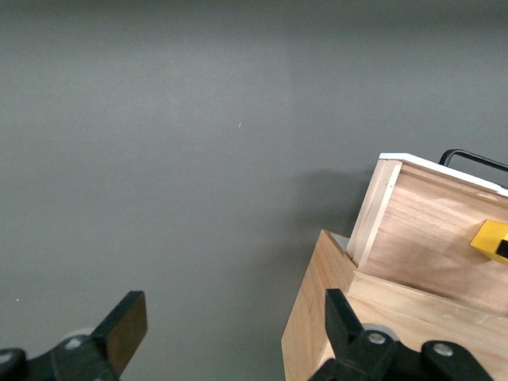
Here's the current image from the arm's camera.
left/right distance from the fingertips to the drawer seen at (429, 230) Answer: Right 0.279 m.
L/R offset to the block seen at (492, 240) from the tips? Answer: Right 0.352 m.
Tell me whether the jaws would still fall short of the drawer seen at (429, 230) once pushed 0.1 m along their axis. Return a boolean. Answer: True
distance camera the block seen at (492, 240) Answer: About 0.441 m.
